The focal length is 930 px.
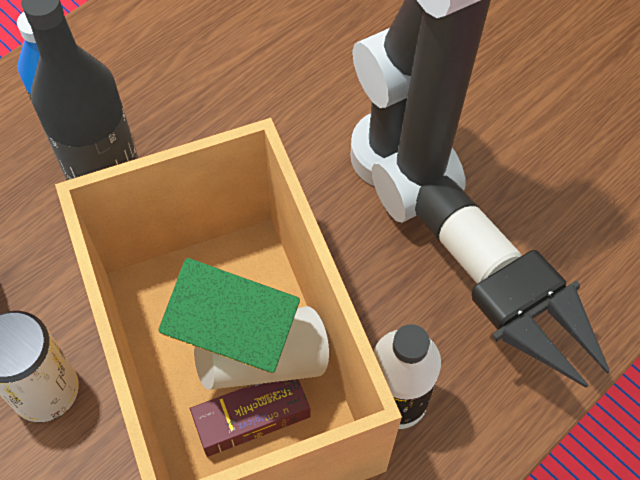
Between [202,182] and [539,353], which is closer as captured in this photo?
[539,353]

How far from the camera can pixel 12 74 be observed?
3.535ft

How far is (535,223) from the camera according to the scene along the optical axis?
3.249ft

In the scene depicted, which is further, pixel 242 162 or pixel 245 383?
pixel 242 162

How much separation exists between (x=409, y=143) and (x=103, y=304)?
318mm

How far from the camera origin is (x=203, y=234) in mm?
961

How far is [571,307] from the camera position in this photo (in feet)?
2.74

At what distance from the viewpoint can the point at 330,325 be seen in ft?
2.75

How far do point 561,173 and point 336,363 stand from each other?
0.34 metres

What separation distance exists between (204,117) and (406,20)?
1.144 ft

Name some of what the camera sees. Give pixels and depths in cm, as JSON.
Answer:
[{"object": "bottle", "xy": [409, 370], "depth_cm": 77.7}, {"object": "can", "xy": [34, 369], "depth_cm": 78.5}]

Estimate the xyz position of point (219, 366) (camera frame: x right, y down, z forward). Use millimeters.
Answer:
(-86, 109, 797)

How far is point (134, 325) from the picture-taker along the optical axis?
92.9cm

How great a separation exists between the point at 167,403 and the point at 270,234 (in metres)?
0.21

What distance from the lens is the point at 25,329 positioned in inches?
31.42

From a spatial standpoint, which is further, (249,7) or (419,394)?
(249,7)

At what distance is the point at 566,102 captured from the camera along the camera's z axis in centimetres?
106.5

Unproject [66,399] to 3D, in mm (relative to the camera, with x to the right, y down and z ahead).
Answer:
(-238, 150, 870)
